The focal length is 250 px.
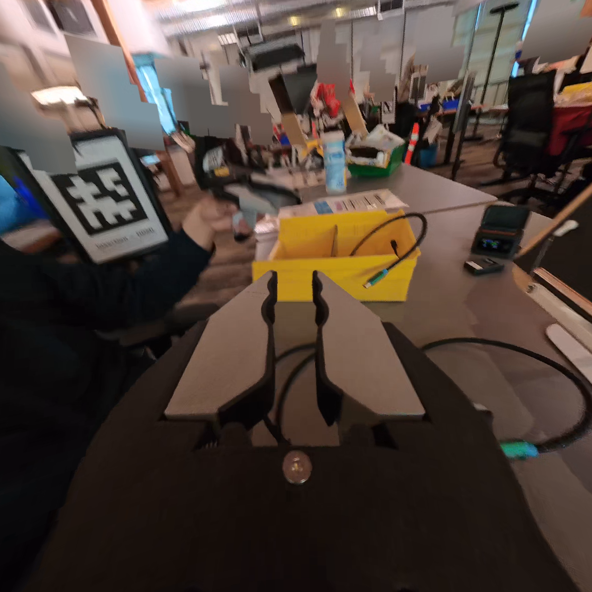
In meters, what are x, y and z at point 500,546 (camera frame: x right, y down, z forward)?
(0.033, 0.041, 0.040)

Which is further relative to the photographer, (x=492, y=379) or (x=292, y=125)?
(x=292, y=125)

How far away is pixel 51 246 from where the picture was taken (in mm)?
1271

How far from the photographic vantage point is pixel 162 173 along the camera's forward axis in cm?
499.8

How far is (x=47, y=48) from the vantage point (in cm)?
398.8

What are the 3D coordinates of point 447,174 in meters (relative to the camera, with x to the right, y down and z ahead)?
(2.188, -1.765, 3.594)

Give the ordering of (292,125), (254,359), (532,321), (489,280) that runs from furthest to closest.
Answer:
(292,125) > (489,280) > (532,321) > (254,359)

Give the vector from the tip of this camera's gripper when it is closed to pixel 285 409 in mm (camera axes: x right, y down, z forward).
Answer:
(-13, 162, 172)

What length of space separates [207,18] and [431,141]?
510.2 centimetres

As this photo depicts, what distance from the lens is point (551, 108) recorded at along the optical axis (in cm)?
171.0

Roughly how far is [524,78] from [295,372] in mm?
2768

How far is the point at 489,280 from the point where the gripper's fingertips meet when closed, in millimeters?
486

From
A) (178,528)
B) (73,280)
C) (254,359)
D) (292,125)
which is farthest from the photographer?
(292,125)

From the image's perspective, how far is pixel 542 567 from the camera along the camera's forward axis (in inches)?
1.61

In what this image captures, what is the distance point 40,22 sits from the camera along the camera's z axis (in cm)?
388.9

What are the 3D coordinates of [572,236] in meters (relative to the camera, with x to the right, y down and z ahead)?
(0.330, -0.071, 0.296)

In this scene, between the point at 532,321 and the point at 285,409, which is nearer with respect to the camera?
the point at 285,409

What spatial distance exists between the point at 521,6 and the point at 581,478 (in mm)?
7933

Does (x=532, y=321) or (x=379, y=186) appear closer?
(x=532, y=321)

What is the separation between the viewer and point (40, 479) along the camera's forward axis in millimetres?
264

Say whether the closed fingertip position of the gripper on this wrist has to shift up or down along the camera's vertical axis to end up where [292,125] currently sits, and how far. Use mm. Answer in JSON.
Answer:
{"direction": "up", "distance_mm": 1205}

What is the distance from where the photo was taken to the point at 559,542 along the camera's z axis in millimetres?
200

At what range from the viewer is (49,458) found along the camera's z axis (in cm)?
27.6

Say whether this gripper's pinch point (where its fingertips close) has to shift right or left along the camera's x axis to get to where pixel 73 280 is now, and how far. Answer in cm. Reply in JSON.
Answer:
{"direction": "left", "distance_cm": 39.4}

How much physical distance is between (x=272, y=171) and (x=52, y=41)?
5.613 meters

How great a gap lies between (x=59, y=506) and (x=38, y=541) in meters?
0.028

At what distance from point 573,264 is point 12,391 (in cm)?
64.9
